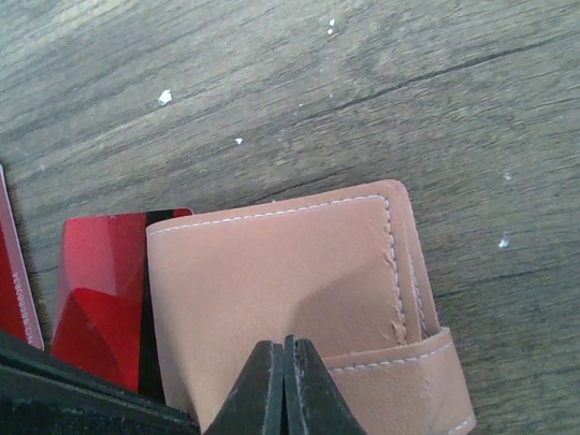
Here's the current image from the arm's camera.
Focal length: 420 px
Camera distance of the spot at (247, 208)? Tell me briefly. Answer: Approximately 4.4 inches.
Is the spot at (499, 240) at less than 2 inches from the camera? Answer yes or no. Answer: no
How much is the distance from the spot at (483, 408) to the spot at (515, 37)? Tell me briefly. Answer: About 4.0 inches.
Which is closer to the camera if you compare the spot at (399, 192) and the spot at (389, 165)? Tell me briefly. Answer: The nearer one is the spot at (399, 192).
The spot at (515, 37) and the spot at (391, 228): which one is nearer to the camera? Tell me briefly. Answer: Pretty sure it's the spot at (391, 228).
